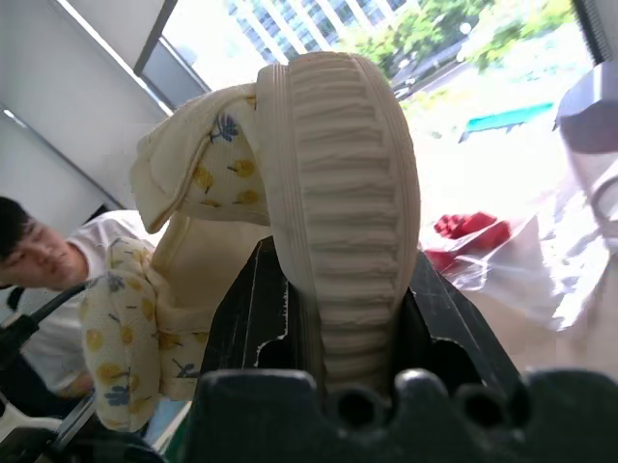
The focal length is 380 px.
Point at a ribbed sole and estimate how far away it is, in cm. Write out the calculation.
Position in the image: (338, 166)
Opposite edges: (273, 232), (418, 212)
Size in pixels = √((418 − 273)² + (232 − 212)²) = 146 px
True size ≈ 2.5 cm
Depth = focal length × true size ÷ size in pixels = 380 × 2.5 ÷ 146 = 6.5 cm
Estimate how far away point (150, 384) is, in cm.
11.0
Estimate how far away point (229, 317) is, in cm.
6.4
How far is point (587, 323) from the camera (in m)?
0.301
